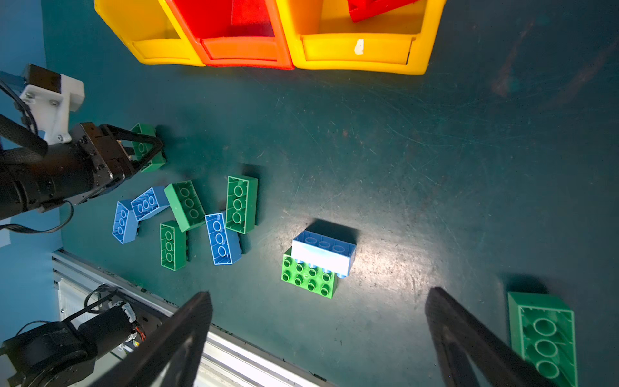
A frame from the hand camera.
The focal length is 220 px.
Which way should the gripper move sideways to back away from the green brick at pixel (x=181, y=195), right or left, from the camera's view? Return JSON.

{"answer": "right"}

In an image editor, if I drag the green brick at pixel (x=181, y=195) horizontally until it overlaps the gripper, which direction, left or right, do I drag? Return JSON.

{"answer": "right"}

